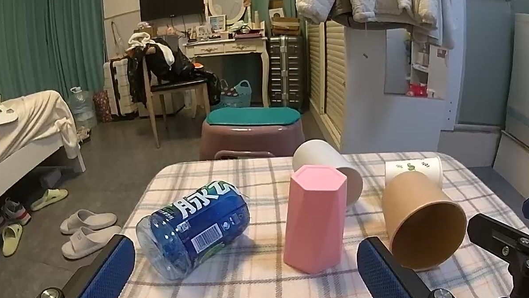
- After trading the spots of the pink hexagonal cup and the blue-labelled plastic bottle seen at (195, 229), which way would the pink hexagonal cup have moved in the picture, right or left?
- left
- Which side of the blue-labelled plastic bottle seen at (195, 229) needs a block so the pink hexagonal cup can't slide sideways into it, right or left, from the camera's view?
- right
